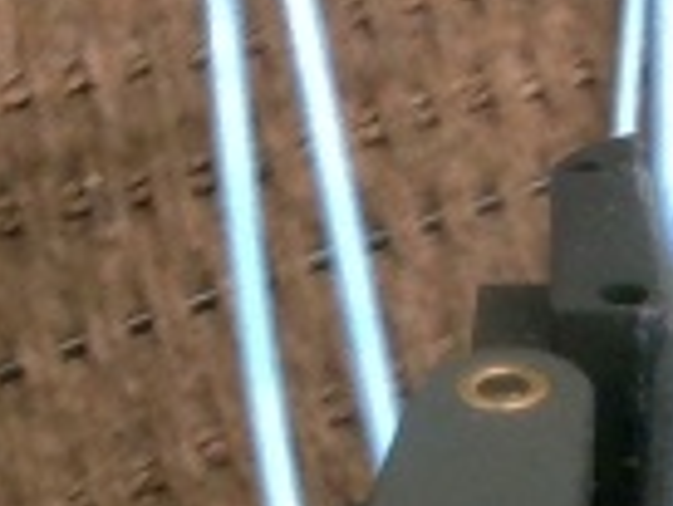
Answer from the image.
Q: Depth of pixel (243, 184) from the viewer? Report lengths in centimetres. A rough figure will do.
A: 21
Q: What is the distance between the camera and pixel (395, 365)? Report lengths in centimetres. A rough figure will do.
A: 20
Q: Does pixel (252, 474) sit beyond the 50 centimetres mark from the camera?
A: no
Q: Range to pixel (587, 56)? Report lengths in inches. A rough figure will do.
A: 9
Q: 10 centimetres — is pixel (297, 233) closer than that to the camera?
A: no
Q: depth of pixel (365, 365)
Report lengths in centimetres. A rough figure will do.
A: 20
